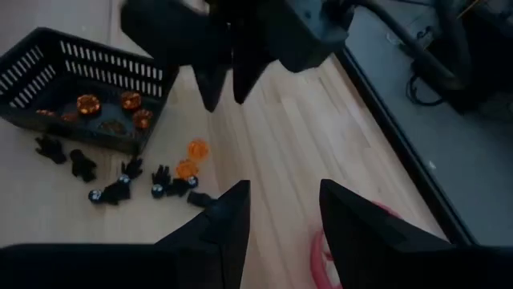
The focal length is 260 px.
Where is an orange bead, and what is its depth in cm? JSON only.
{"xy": [198, 147], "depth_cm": 30.4}
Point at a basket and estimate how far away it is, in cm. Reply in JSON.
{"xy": [59, 67], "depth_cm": 30.2}
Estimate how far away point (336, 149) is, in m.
0.365
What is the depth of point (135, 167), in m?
0.267
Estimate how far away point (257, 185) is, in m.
0.300
